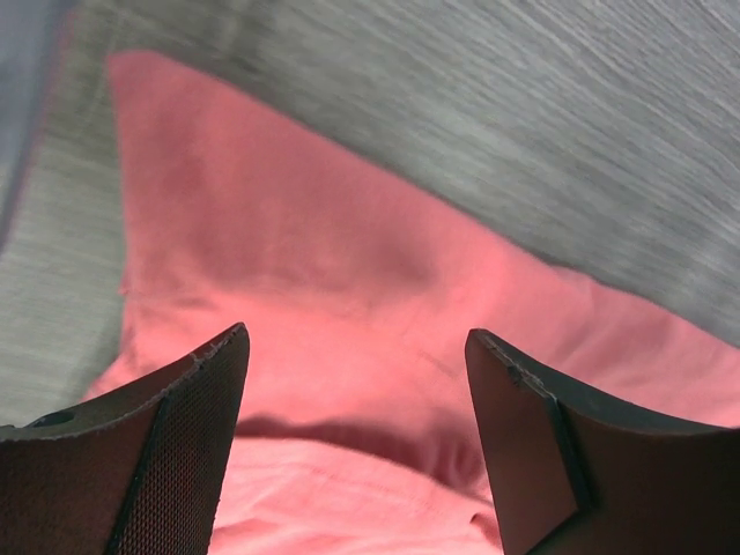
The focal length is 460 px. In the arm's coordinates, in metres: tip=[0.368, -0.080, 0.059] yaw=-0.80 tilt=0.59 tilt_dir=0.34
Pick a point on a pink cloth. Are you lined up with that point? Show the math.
Pink cloth: at (359, 282)
Spot straight below the gripper: (336, 294)
Offset right in the image ≈ 0.008 m
Offset up in the image ≈ 0.004 m
Image right, in the arm's axes = (cos(yaw), sin(yaw)) = (cos(-0.80), sin(-0.80)) = (0.697, -0.717)
Image up, in the arm's axes = (-sin(yaw), cos(yaw)) = (0.717, 0.697)
Move = offset right * image right + offset up * image up = 0.008 * (0.697, -0.717) + 0.004 * (0.717, 0.697) = (0.008, -0.003) m
New position = tip + move = (0.368, -0.080) + (0.008, -0.003) = (0.376, -0.083) m
Distance to move = sqrt(0.008^2 + (-0.003)^2) = 0.009 m
Lined up (within 0.02 m)? 0.009 < 0.02, so yes
